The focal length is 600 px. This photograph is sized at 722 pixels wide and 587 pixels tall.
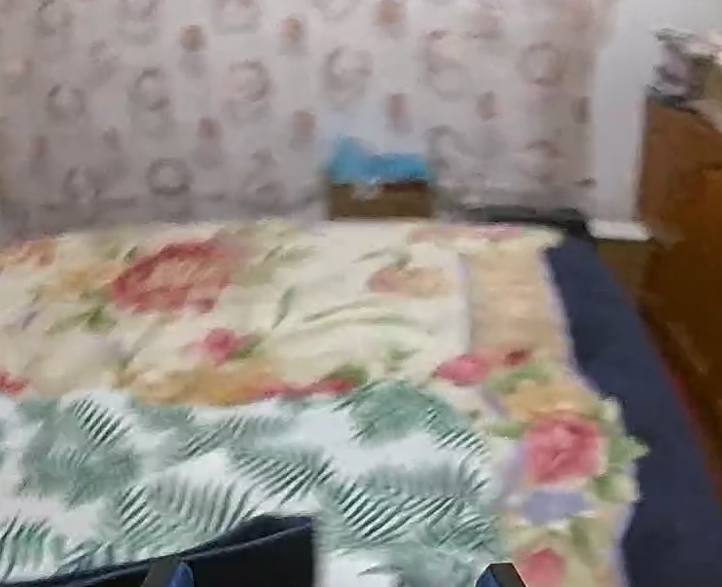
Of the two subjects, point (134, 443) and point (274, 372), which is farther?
point (274, 372)

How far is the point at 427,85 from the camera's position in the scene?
178.9 centimetres

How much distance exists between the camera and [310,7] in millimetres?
1713

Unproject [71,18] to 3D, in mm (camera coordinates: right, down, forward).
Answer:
(-929, -969, 1701)

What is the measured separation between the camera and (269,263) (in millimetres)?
1151

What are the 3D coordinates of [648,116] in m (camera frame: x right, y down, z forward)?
(0.924, -0.614, 1.748)

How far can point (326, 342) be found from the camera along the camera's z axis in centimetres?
87.9

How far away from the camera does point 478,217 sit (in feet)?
6.061

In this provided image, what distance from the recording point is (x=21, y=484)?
57.5 cm

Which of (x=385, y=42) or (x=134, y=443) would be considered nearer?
(x=134, y=443)

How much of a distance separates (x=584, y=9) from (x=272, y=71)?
0.981 m

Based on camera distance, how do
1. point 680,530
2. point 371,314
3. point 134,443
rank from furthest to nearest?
point 371,314 → point 134,443 → point 680,530

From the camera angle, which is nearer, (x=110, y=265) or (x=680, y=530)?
(x=680, y=530)

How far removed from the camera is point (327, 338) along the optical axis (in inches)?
35.11

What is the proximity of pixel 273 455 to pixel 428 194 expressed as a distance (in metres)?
1.262

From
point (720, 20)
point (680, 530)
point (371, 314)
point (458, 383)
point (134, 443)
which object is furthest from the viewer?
point (720, 20)

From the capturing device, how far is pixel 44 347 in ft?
3.012

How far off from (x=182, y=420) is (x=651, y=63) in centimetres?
179.6

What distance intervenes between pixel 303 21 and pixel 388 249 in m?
0.970

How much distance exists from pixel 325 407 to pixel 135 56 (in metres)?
1.626

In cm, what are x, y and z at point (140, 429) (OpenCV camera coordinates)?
(-26.3, 15.6, 66.9)

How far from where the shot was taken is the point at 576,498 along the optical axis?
574 mm

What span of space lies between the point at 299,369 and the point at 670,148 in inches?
55.61
